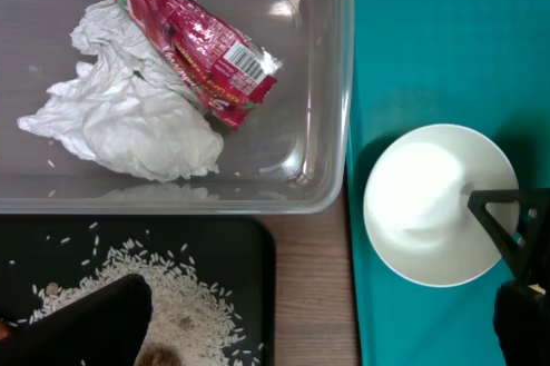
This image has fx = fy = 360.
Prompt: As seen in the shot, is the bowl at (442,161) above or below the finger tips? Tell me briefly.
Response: The bowl at (442,161) appears above the finger tips in the shot.

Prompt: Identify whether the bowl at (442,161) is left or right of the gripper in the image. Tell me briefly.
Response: Right, as far as I can tell.

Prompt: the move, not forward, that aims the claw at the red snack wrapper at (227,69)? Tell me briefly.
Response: Approximately 2.7 in left and 0.8 in up.

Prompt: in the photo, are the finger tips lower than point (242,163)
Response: Yes.

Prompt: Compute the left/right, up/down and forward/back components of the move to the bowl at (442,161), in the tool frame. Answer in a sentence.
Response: Move 3.9 in right, 2.3 in down and 8.1 in forward.

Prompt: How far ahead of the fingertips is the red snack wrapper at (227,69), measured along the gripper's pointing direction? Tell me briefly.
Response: Looks like 7.7 in.

